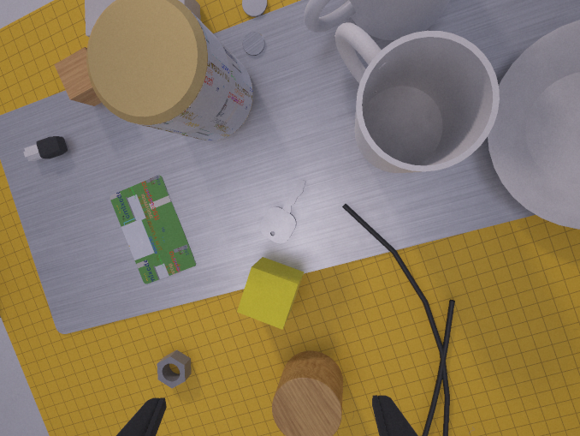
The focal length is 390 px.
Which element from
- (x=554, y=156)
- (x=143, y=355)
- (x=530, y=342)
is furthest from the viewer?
(x=143, y=355)

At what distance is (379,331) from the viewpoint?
1.068 ft

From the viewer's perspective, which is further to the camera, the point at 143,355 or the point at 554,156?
the point at 143,355

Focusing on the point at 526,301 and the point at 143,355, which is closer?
the point at 526,301

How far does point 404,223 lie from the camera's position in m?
0.31

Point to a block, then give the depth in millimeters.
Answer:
[270, 292], 296 millimeters

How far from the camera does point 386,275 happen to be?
0.32 meters

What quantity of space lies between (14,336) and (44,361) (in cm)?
4.0

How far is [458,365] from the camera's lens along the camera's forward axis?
318 millimetres

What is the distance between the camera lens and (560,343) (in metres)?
0.30

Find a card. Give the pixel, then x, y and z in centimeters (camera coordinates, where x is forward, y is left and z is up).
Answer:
[152, 229], at (34.6, 12.2, -1.1)

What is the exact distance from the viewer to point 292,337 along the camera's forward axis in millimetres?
338

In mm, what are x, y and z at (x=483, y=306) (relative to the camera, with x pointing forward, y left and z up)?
(310, -155, -70)

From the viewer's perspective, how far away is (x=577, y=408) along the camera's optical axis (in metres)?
0.31

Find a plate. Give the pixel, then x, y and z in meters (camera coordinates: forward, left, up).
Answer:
[553, 127], at (0.284, -0.193, 0.067)

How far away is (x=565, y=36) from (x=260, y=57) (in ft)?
0.72

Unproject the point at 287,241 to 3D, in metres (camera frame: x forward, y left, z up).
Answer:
(0.328, 0.002, -0.019)

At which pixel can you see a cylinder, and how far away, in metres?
(309, 398), 0.292 metres

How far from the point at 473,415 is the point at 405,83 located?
272 millimetres

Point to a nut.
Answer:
[168,374]

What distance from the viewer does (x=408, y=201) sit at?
309 millimetres

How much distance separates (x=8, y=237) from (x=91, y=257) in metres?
0.09

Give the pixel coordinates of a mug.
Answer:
(419,98)
